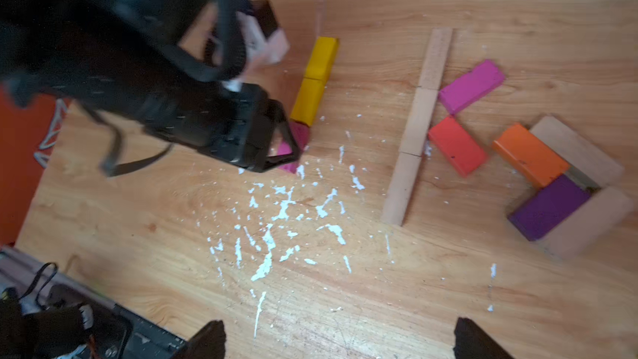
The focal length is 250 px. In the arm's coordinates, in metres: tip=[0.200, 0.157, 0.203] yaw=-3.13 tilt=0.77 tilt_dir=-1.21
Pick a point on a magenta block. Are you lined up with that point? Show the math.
Magenta block: pixel (483, 79)
Spot straight below the gripper: (397, 286)
Error right in the picture ≈ 0.103 m
Error up in the picture ≈ 0.206 m
Picture right, in the arm's axes = (cos(yaw), sin(yaw)) = (cos(-3.13), sin(-3.13)) = (-1.000, -0.012)
Picture up, in the arm's axes = (-sin(yaw), cos(yaw)) = (0.012, -1.000)
Move = error right × picture right + error up × picture up = 0.103 × (-1.000, -0.012) + 0.206 × (0.012, -1.000) = (-0.101, -0.207) m
Target = tip + move = (0.200, 0.157) + (-0.101, -0.207) = (0.099, -0.050) m
Distance to move = √((-0.101)² + (-0.207)²) = 0.230 m
Lined up (within 0.02 m)? 0.230 ≥ 0.02, so no
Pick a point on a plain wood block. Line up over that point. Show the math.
Plain wood block: pixel (564, 141)
Spot straight below the gripper: (397, 286)
Error right in the picture ≈ 0.166 m
Error up in the picture ≈ 0.131 m
Picture right, in the arm's axes = (cos(yaw), sin(yaw)) = (cos(-3.13), sin(-3.13)) = (-1.000, -0.012)
Picture up, in the arm's axes = (-sin(yaw), cos(yaw)) = (0.012, -1.000)
Move = error right × picture right + error up × picture up = 0.166 × (-1.000, -0.012) + 0.131 × (0.012, -1.000) = (-0.164, -0.133) m
Target = tip + move = (0.200, 0.157) + (-0.164, -0.133) = (0.036, 0.024) m
Distance to move = √((-0.164)² + (-0.133)²) = 0.211 m
Lined up to begin with (within 0.02 m)? 0.211 ≥ 0.02, so no
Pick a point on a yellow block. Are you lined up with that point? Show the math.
Yellow block: pixel (309, 96)
Spot straight below the gripper: (397, 286)
Error right in the picture ≈ -0.105 m
Error up in the picture ≈ 0.224 m
Picture right, in the arm's axes = (cos(yaw), sin(yaw)) = (cos(-3.13), sin(-3.13)) = (-1.000, -0.012)
Picture up, in the arm's axes = (-sin(yaw), cos(yaw)) = (0.012, -1.000)
Move = error right × picture right + error up × picture up = -0.105 × (-1.000, -0.012) + 0.224 × (0.012, -1.000) = (0.108, -0.223) m
Target = tip + move = (0.200, 0.157) + (0.108, -0.223) = (0.308, -0.066) m
Distance to move = √(0.108² + (-0.223)²) = 0.248 m
Lined up (within 0.02 m)? 0.248 ≥ 0.02, so no
